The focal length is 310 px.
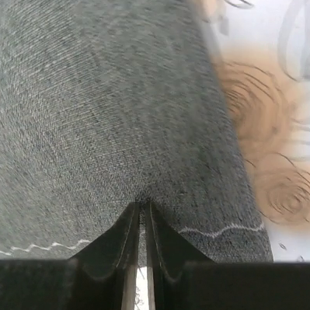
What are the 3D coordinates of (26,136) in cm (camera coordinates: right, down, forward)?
(-6.7, -1.0, 15.7)

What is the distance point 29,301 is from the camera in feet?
0.107

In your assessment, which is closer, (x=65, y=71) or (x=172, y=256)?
(x=172, y=256)

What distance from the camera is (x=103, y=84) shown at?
12.8 cm

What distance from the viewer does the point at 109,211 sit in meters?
0.160

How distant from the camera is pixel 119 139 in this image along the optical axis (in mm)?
137

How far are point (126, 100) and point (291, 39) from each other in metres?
0.064

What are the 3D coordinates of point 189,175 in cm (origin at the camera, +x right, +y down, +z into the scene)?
(1.5, 0.9, 13.3)

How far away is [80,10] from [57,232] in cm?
12.8

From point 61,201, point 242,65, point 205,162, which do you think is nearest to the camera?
point 242,65

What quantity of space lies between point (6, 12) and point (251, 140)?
0.113 meters

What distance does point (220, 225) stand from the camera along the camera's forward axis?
0.459 ft

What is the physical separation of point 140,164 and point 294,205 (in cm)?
6.7

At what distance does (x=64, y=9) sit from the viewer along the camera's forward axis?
11.8 cm

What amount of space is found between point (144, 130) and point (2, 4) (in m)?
0.079

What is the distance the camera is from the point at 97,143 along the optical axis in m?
0.143

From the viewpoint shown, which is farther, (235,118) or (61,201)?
(61,201)

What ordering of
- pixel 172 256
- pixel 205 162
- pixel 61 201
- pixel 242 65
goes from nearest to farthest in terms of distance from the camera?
1. pixel 172 256
2. pixel 242 65
3. pixel 205 162
4. pixel 61 201

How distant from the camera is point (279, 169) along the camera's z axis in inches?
4.68

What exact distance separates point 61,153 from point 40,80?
0.121 ft

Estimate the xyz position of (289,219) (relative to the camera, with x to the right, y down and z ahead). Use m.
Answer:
(0.056, 0.027, 0.127)

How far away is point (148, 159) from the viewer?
0.449 ft

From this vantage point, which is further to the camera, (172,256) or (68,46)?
(68,46)
